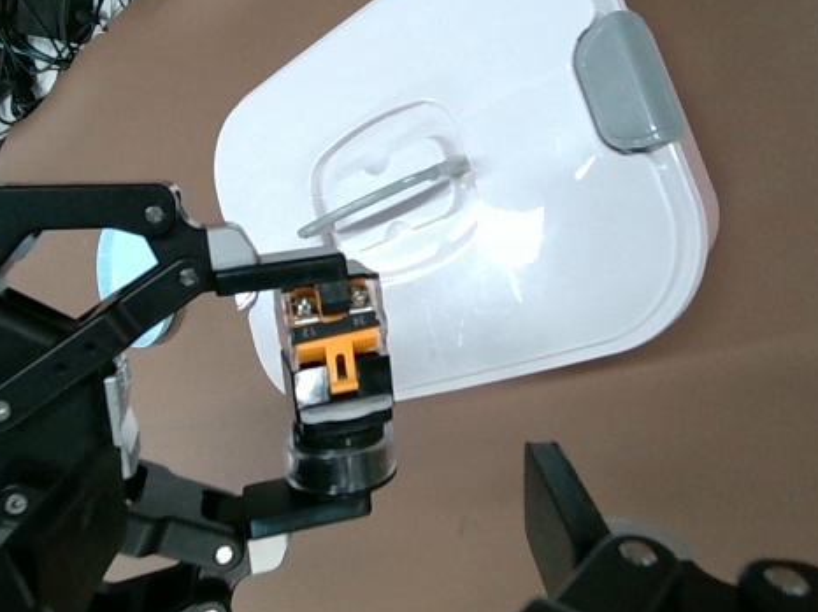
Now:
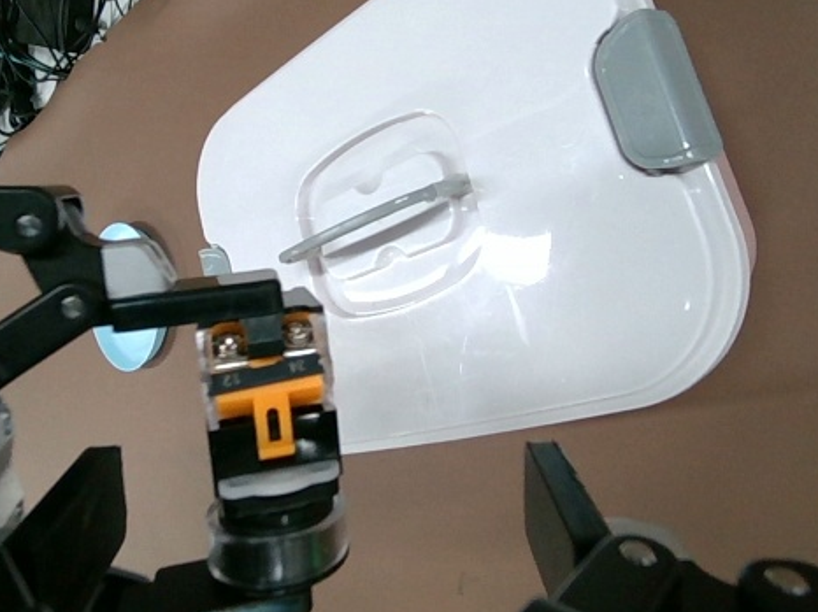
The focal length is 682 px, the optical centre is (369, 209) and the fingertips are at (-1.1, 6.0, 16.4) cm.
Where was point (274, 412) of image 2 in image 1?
[341, 357]
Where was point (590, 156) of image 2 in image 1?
[573, 139]
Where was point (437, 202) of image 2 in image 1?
[440, 180]
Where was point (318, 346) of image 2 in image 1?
[374, 305]
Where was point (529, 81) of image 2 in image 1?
[519, 73]
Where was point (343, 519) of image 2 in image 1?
[392, 443]
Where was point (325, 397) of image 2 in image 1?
[380, 345]
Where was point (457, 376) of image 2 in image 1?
[459, 332]
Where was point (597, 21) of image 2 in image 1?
[577, 22]
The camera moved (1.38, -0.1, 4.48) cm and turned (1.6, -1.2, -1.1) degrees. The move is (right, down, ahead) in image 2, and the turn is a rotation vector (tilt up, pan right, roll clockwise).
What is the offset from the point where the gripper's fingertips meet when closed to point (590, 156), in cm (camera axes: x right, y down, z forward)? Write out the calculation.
Match in image 1: (573, 139)
Lens distortion: small
Without the rotation = (573, 139) rotated by (-1.6, 1.2, 1.1) degrees = (589, 162)
Disparity in y = 162 - 156 = 6 px, too small to triangulate
Depth ≈ 28.4 cm
Right of the camera = (x - centre x) × depth / focal length = (590 - 369) × 28.4 / 682 = 9.2 cm
Down from the camera = (y - centre y) × depth / focal length = (156 - 209) × 28.4 / 682 = -2.2 cm
From the fingertips = (right, down, depth) - fingertips = (9.2, -2.2, 28.4) - (-1.1, 6.0, 16.4) = (10.3, -8.2, 12.0) cm
Would closing now pinch that exact spot? no
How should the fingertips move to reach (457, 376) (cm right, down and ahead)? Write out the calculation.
Match in image 1: (459, 332)
Lens distortion: small
Without the rotation = (459, 332) rotated by (-1.6, 1.2, 1.1) degrees = (472, 354)
Disparity in y = 354 - 376 = -22 px
Pixels from centre = 354 - 209 = 145 px
Depth = (focal length × move down - pixels from centre × move ahead) / disparity = (682 × (-0.1) - 145 × 4.48) / (-22) = (-68.2 - 649.6) / (-22) = -717.8 / (-22) = 32.6 cm
Right of the camera = (x - centre x) × depth / focal length = (457 - 369) × 32.6 / 682 = 4.2 cm
Down from the camera = (y - centre y) × depth / focal length = (376 - 209) × 32.6 / 682 = 8.0 cm
From the fingertips = (right, down, depth) - fingertips = (4.2, 8.0, 32.6) - (-1.1, 6.0, 16.4) = (5.3, 2.0, 16.2) cm
Would closing now pinch that exact spot? no
